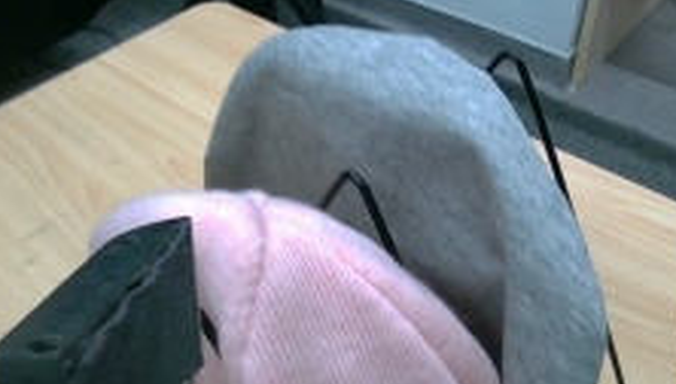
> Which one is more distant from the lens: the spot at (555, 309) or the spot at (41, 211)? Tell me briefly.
The spot at (41, 211).
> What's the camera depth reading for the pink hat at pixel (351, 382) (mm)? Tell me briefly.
Somewhere near 169 millimetres.
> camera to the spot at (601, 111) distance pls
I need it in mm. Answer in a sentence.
The camera is 1429 millimetres from the spot at (601, 111).
